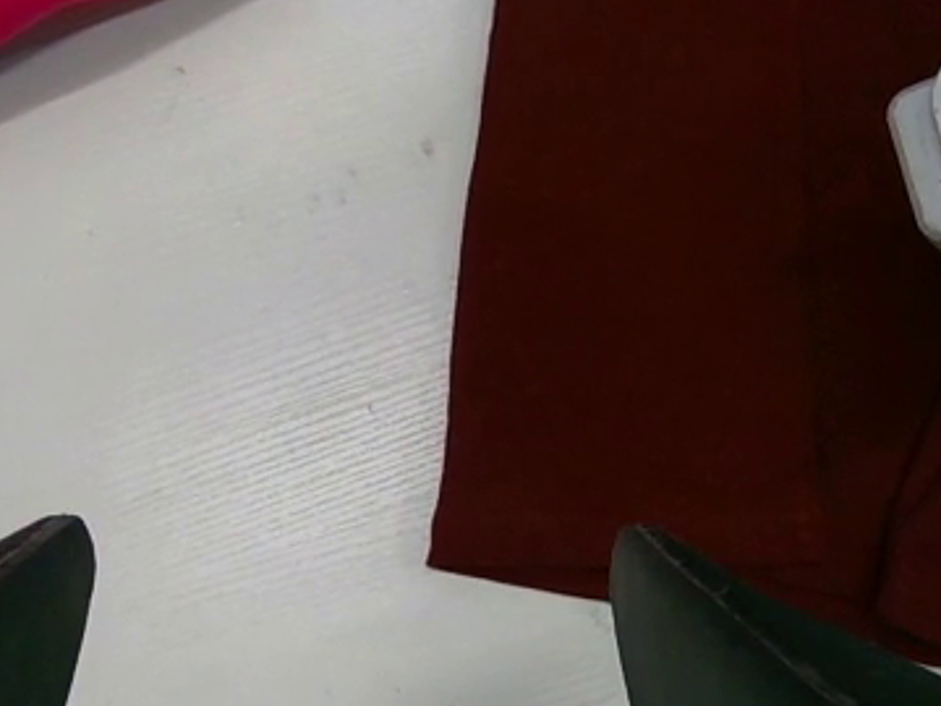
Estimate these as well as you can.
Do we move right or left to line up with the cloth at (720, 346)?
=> right
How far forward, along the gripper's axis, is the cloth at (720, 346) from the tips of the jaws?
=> approx. 17.5 centimetres
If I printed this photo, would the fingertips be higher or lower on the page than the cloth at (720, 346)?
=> lower
